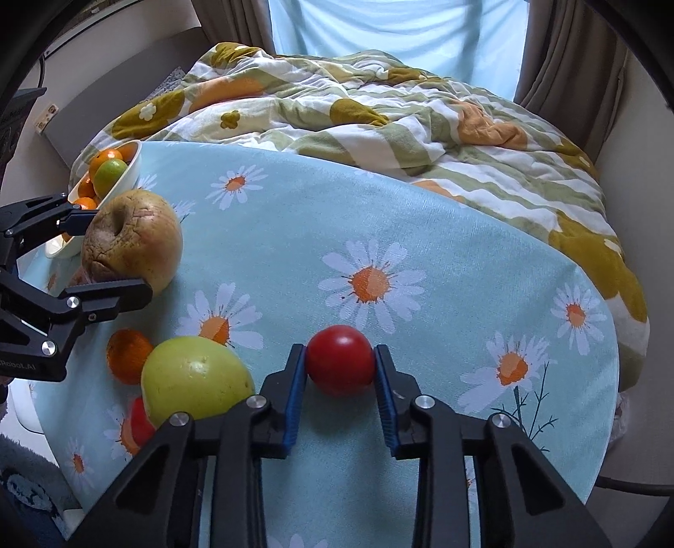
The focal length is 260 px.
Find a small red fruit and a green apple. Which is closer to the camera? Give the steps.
Small red fruit: pixel (340, 358), depth ~ 10.6 cm
Green apple: pixel (196, 382), depth ~ 8.3 cm
Comparison: 8.3 < 10.6
Answer: green apple
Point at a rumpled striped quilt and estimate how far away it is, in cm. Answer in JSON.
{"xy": [358, 106], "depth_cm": 49.3}
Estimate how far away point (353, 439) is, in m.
0.111
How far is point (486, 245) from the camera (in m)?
0.153
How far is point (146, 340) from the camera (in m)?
0.127
